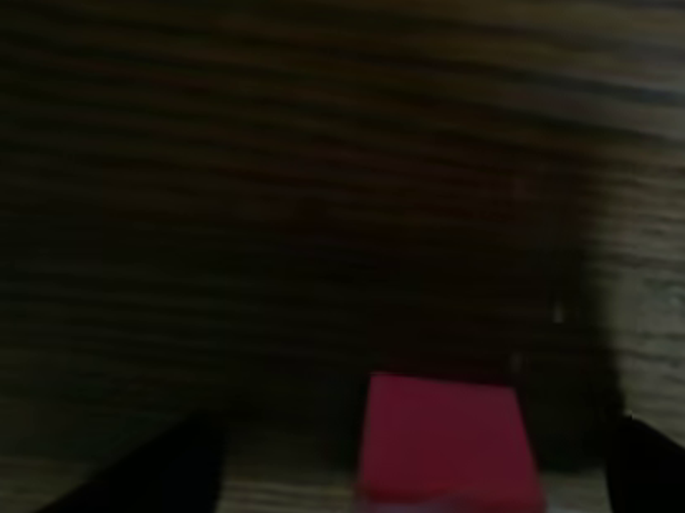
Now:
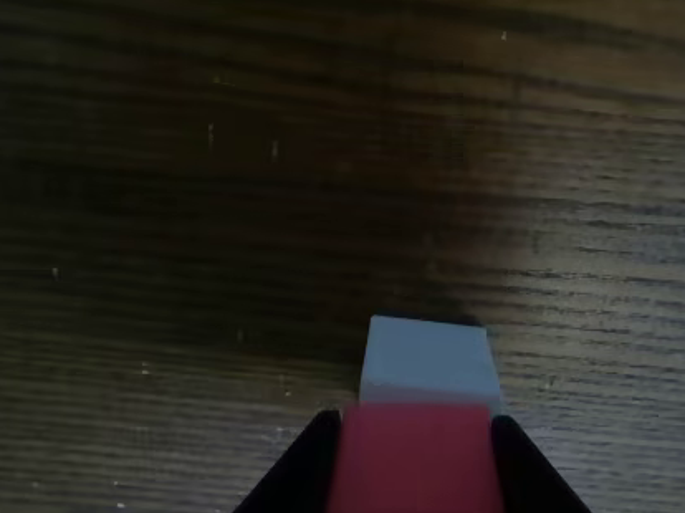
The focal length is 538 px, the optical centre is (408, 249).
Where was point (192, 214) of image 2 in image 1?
out of view
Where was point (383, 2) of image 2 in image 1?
out of view
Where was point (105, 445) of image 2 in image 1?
out of view
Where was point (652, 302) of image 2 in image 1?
out of view
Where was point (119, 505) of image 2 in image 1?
out of view
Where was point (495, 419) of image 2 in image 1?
on the gripper
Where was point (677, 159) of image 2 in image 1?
out of view
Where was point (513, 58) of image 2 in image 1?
out of view
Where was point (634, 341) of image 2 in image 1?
out of view
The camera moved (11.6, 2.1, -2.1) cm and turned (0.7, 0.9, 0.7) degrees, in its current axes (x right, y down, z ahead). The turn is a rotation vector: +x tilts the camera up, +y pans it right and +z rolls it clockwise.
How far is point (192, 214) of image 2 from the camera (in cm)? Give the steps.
Match in image 1: out of view, so can't triangulate
Depth ≈ 11.3 cm
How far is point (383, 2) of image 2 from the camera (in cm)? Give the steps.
Match in image 1: out of view, so can't triangulate
Depth ≈ 10.0 cm
